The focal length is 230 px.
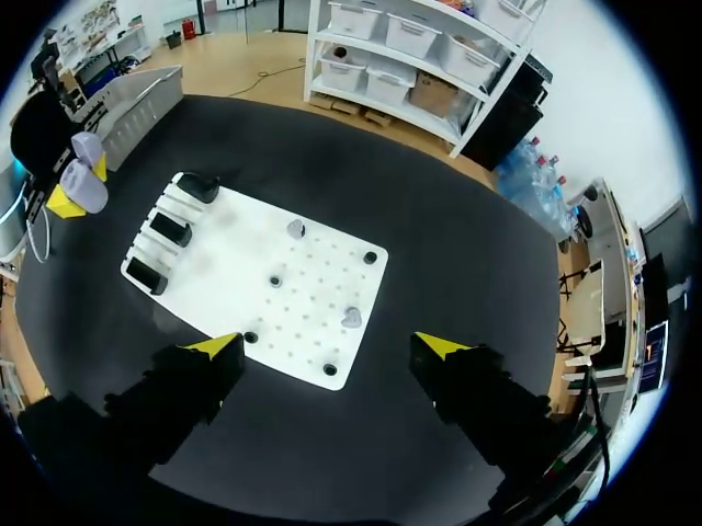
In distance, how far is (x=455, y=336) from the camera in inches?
9.34

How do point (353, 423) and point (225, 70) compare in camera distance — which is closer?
point (353, 423)

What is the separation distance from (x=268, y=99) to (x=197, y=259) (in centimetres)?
174.0

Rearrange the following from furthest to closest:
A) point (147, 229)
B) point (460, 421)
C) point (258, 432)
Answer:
1. point (147, 229)
2. point (258, 432)
3. point (460, 421)

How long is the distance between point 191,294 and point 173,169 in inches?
7.69

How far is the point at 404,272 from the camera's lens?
0.256m

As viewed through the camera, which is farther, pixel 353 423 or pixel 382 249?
pixel 382 249

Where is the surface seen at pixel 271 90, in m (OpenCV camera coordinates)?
(-0.526, -1.336, 1.472)

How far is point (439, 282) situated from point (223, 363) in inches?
9.71

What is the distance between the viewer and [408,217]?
282 millimetres

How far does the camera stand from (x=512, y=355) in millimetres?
238

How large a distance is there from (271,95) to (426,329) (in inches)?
74.51

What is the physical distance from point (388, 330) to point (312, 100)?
1.717 metres

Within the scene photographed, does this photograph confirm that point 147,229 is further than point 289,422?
Yes

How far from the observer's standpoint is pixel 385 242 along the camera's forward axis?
266 mm

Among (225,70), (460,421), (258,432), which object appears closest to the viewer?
(460,421)

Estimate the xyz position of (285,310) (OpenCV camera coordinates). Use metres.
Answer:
(-0.050, 0.054, 0.218)

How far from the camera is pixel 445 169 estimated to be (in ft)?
1.077

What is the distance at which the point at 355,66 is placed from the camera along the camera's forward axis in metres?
1.073

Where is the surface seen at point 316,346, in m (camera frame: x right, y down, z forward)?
(-0.019, 0.088, 0.211)

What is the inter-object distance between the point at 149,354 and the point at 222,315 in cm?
11.3

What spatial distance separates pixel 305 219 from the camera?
0.835ft

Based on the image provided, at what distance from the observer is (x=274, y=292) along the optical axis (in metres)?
0.223
